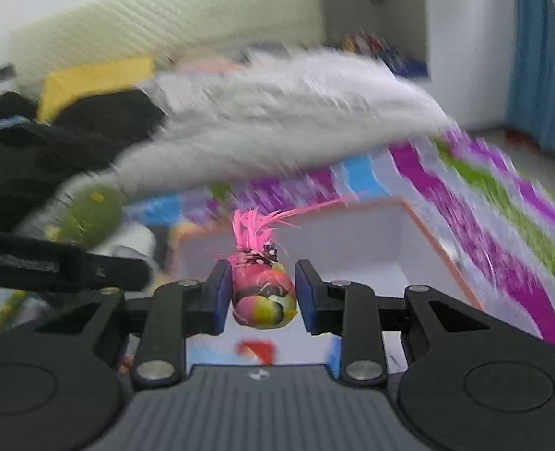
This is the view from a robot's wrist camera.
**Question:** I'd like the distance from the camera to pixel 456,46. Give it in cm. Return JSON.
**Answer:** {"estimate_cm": 157.6}

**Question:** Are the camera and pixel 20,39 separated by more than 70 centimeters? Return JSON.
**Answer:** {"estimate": true}

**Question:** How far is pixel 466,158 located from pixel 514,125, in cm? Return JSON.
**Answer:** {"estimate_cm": 171.0}

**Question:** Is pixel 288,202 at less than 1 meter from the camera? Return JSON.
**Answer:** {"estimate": true}

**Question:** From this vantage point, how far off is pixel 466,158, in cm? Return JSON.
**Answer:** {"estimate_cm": 71.8}

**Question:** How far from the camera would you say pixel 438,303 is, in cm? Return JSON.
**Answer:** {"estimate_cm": 8.4}

